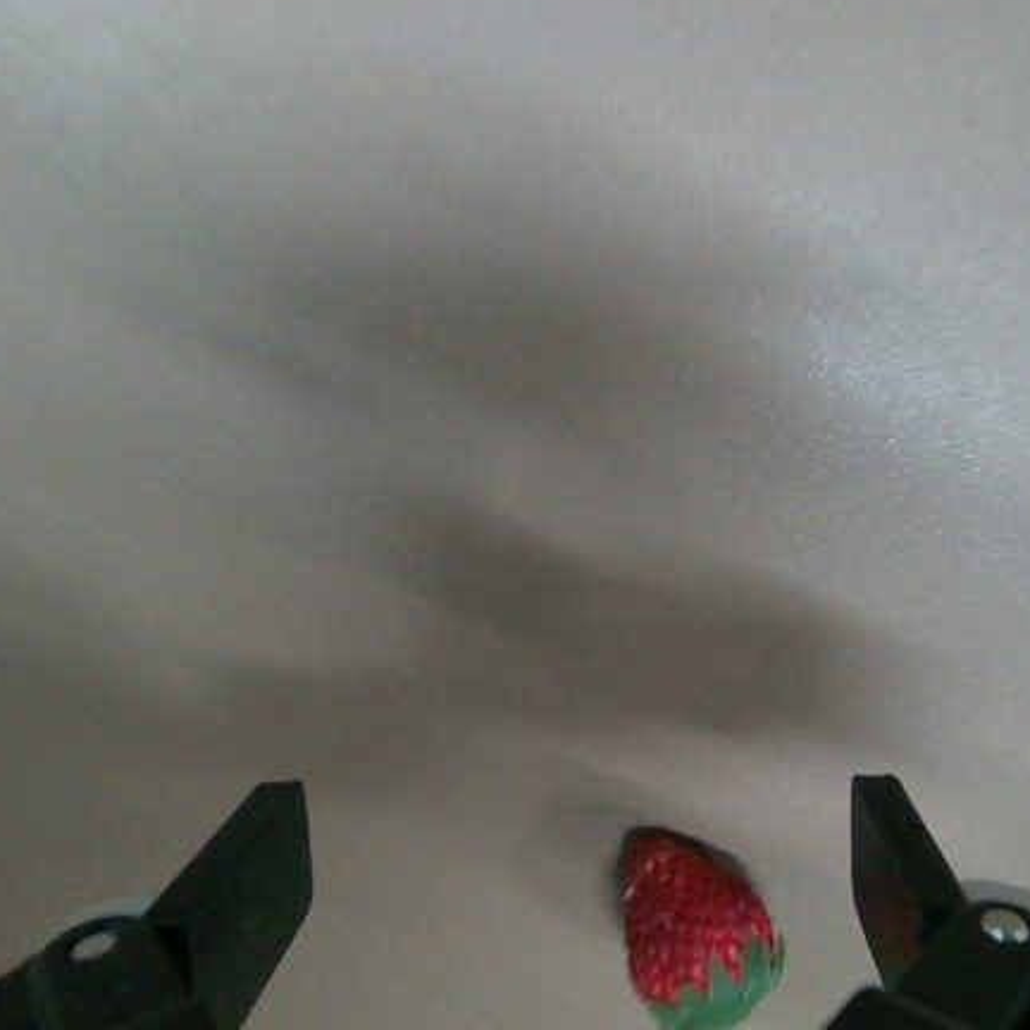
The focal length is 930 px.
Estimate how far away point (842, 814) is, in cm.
19.0
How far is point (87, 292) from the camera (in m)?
0.182
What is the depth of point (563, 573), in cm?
18.6
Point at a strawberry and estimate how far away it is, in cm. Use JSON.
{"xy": [697, 931], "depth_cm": 17.1}
